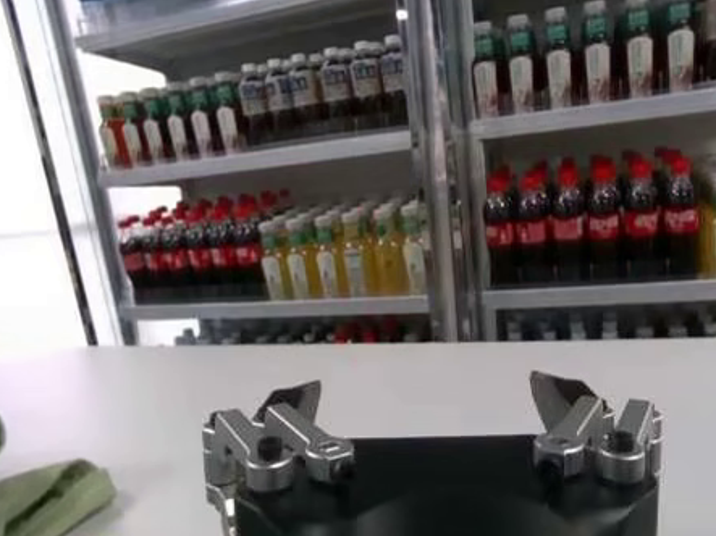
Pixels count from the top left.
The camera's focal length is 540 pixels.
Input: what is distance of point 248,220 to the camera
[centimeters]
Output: ~134.3 cm
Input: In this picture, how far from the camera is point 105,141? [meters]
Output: ~1.471 m
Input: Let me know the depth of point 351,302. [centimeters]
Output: ~123.1 cm
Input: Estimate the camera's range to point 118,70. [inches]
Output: ~83.6 in
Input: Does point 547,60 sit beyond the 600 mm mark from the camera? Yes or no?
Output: yes
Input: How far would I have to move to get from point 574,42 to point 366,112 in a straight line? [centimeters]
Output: ~45.9 cm
